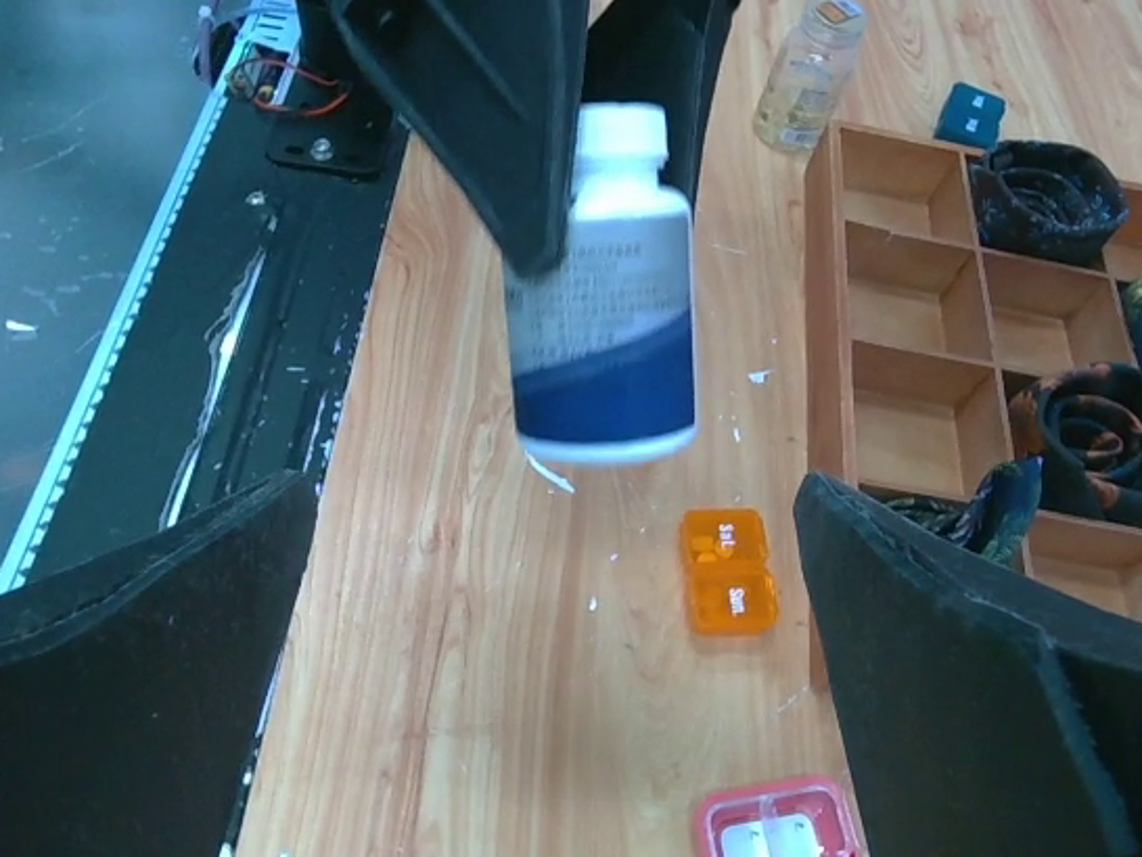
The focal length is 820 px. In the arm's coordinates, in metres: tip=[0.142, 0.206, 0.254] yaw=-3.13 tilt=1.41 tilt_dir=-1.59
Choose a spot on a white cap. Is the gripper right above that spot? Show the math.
White cap: pixel (609, 128)
Going straight down, the gripper lands at: (484, 715)
Offset right in the picture: about 0.011 m
Offset up in the picture: about 0.092 m
Picture right, in the arm's axes = (cos(yaw), sin(yaw)) = (cos(-3.13), sin(-3.13)) = (-1.000, -0.012)
Picture up, in the arm's axes = (-sin(yaw), cos(yaw)) = (0.012, -1.000)
Move = offset right * picture right + offset up * picture up = 0.011 * (-1.000, -0.012) + 0.092 * (0.012, -1.000) = (-0.010, -0.092) m
Goal = tip + move = (0.142, 0.206) + (-0.010, -0.092) = (0.132, 0.114) m
Length of the move = sqrt((-0.010)^2 + (-0.092)^2) = 0.093 m
Lined up (within 0.02 m)? 0.093 >= 0.02, so no
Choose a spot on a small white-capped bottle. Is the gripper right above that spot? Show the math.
Small white-capped bottle: pixel (601, 331)
Going straight down, the gripper lands at: (484, 715)
Offset right in the picture: about 0.013 m
Offset up in the picture: about 0.052 m
Picture right, in the arm's axes = (cos(yaw), sin(yaw)) = (cos(-3.13), sin(-3.13)) = (-1.000, -0.012)
Picture up, in the arm's axes = (-sin(yaw), cos(yaw)) = (0.012, -1.000)
Move = offset right * picture right + offset up * picture up = 0.013 * (-1.000, -0.012) + 0.052 * (0.012, -1.000) = (-0.012, -0.052) m
Goal = tip + move = (0.142, 0.206) + (-0.012, -0.052) = (0.130, 0.154) m
Length of the move = sqrt((-0.012)^2 + (-0.052)^2) = 0.053 m
Lined up (within 0.02 m)? 0.053 >= 0.02, so no
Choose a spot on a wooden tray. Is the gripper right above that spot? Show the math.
Wooden tray: pixel (931, 327)
Going straight down, the gripper lands at: (484, 715)
Offset right in the picture: about 0.259 m
Offset up in the picture: about 0.230 m
Picture right, in the arm's axes = (cos(yaw), sin(yaw)) = (cos(-3.13), sin(-3.13)) = (-1.000, -0.012)
Picture up, in the arm's axes = (-sin(yaw), cos(yaw)) = (0.012, -1.000)
Move = offset right * picture right + offset up * picture up = 0.259 * (-1.000, -0.012) + 0.230 * (0.012, -1.000) = (-0.256, -0.233) m
Goal = tip + move = (0.142, 0.206) + (-0.256, -0.233) = (-0.114, -0.027) m
Length of the move = sqrt((-0.256)^2 + (-0.233)^2) = 0.346 m
Lined up (within 0.02 m)? 0.346 >= 0.02, so no
